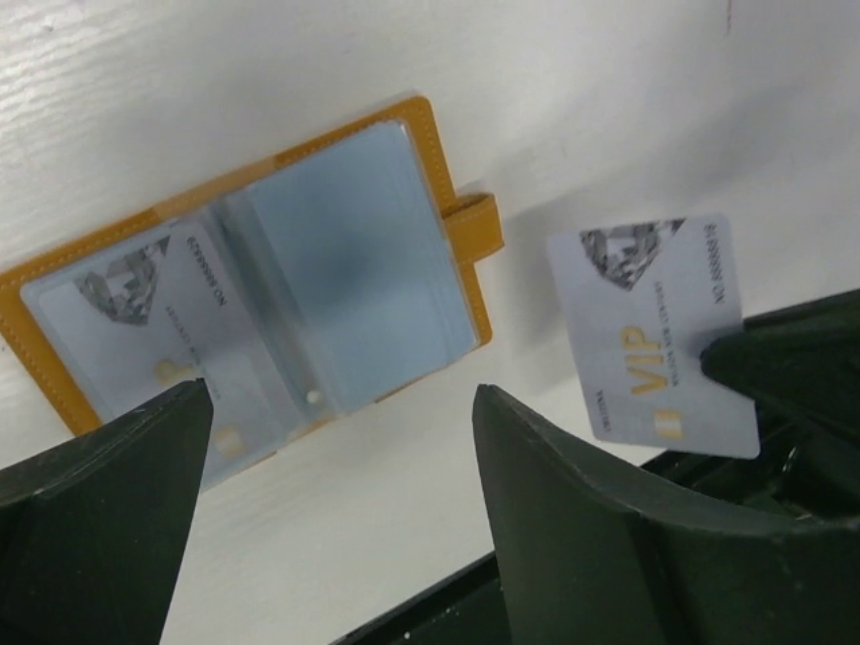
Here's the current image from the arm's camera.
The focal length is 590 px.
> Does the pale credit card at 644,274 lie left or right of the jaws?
right
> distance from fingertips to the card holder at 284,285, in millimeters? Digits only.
62
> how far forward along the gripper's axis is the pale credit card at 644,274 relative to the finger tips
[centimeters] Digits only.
4.4
